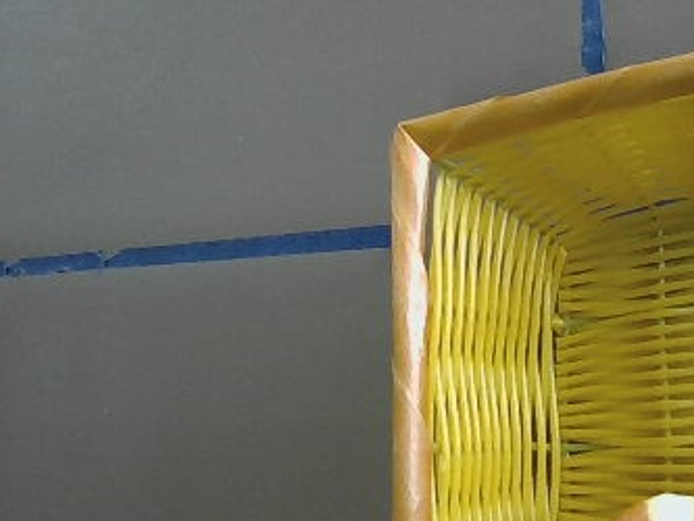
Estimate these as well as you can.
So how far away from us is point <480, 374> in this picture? 33.2 centimeters
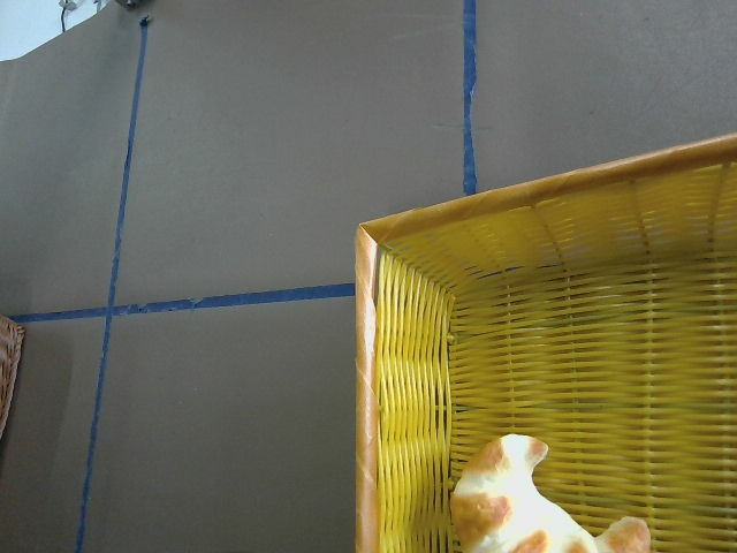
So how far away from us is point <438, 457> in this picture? 32.6 centimeters
